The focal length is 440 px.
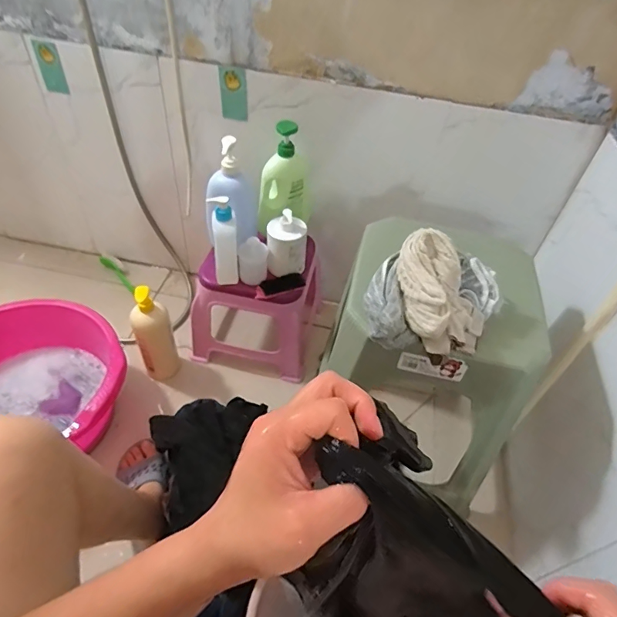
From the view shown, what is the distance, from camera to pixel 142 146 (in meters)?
1.08

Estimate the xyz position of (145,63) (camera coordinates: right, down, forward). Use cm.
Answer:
(-34.3, -51.5, 92.6)

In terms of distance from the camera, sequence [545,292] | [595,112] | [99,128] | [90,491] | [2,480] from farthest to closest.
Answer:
1. [99,128]
2. [545,292]
3. [595,112]
4. [90,491]
5. [2,480]

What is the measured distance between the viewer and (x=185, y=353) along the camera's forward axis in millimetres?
1161

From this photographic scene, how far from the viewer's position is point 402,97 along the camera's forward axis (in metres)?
0.89

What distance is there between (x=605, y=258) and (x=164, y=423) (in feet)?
2.85

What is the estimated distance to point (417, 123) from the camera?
91.8 cm

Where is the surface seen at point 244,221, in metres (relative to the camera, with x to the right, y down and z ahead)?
(-0.141, -0.193, 0.979)

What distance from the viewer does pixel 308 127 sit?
95.4 centimetres

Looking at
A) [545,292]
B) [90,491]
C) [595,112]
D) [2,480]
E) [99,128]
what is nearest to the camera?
[2,480]

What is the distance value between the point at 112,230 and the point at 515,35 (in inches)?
44.57

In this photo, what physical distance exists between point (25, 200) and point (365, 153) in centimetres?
107.4

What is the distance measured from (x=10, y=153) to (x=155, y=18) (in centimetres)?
79.4

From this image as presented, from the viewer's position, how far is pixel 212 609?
702 mm

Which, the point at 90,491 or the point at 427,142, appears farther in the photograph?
the point at 427,142

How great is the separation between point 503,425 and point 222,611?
533 millimetres

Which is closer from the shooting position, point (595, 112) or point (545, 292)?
point (595, 112)

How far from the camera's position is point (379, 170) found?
3.282 ft

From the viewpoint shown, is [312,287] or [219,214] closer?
[219,214]

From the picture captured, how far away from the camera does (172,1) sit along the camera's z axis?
0.83 meters

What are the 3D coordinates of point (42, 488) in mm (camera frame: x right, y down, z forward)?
(-282, 191, 467)

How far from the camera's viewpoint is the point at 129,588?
0.25 m

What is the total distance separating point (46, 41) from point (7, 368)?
2.360 feet
